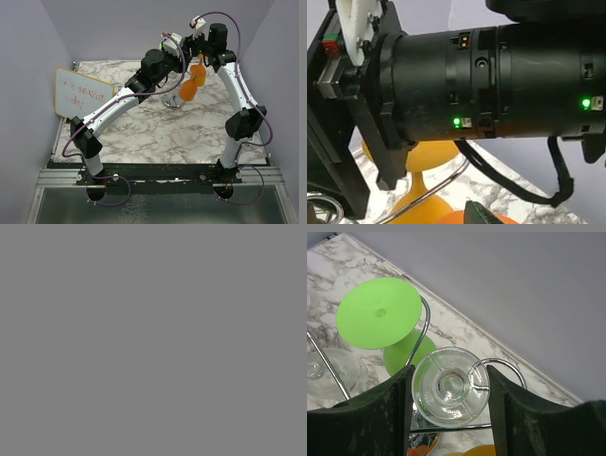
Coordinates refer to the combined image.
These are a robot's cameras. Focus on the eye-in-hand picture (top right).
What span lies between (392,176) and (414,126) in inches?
1.40

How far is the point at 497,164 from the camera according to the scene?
0.781m

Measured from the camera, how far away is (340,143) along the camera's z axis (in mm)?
189

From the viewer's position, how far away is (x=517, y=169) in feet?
2.573

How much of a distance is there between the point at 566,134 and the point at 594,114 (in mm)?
18

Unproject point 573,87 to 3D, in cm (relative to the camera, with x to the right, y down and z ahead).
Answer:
(4.9, -1.0, 18.1)

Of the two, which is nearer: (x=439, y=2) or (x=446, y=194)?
(x=446, y=194)

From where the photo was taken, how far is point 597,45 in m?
0.181

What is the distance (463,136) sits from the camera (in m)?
0.204

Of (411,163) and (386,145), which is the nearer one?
(386,145)

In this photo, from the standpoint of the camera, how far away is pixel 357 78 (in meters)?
0.176

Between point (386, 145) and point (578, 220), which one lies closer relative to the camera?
point (386, 145)

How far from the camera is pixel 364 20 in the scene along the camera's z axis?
18.5cm

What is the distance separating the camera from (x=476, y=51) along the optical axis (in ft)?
0.627

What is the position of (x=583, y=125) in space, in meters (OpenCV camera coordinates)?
(0.057, 0.007, 0.191)

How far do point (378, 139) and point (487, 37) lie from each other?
0.071 metres

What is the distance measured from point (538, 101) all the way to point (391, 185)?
0.094 m

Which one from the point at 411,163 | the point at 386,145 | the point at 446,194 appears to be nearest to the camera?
the point at 386,145

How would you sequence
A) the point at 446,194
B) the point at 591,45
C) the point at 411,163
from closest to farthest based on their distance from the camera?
1. the point at 591,45
2. the point at 411,163
3. the point at 446,194

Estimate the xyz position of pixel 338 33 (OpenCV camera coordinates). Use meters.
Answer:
(-0.053, -0.035, 0.181)

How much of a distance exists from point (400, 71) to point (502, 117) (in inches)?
2.10

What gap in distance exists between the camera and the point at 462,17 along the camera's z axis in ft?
2.536

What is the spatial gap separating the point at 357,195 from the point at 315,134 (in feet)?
0.187
